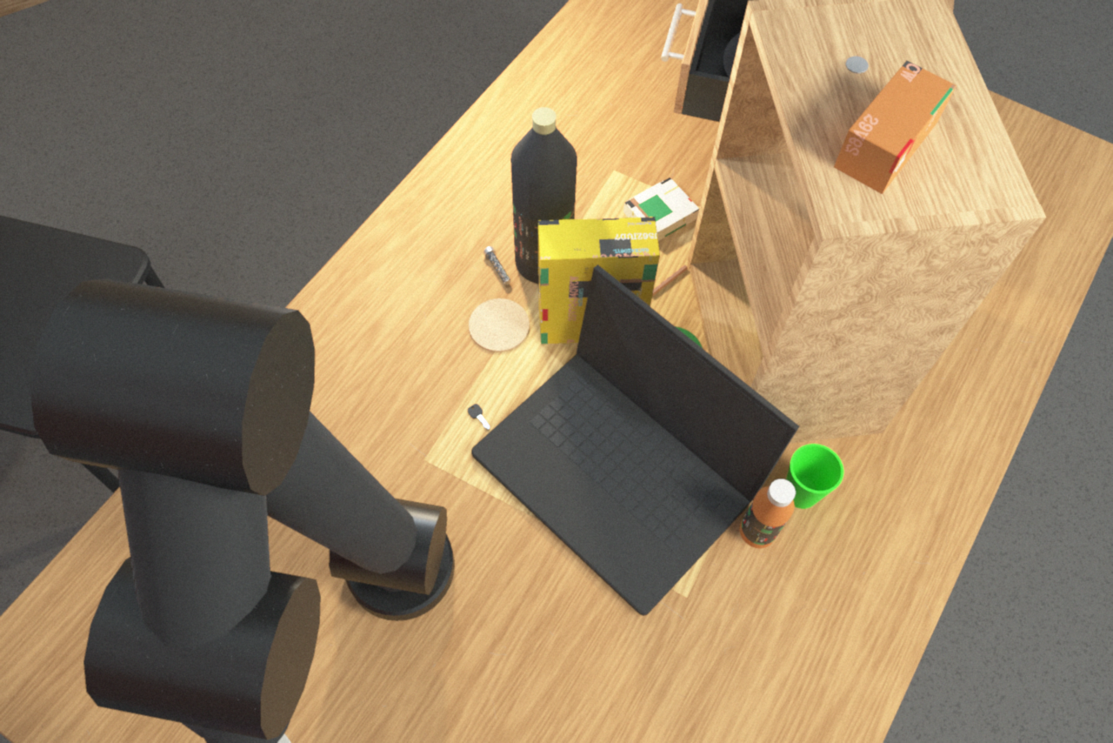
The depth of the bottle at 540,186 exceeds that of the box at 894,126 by 0.4 m.
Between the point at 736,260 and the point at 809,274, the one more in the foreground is the point at 809,274.
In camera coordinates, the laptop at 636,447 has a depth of 1.3 m.
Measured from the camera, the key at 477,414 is 1.3 m away.
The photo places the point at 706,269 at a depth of 1.4 m.
